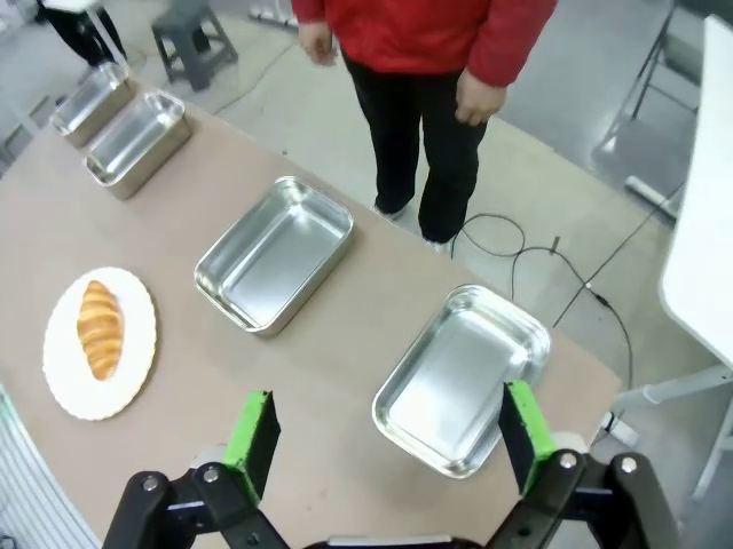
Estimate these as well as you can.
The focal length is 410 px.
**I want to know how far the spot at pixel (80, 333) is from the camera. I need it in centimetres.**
46.5

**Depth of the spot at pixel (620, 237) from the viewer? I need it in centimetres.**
146.6

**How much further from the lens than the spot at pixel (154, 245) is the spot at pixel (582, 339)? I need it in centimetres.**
77.6

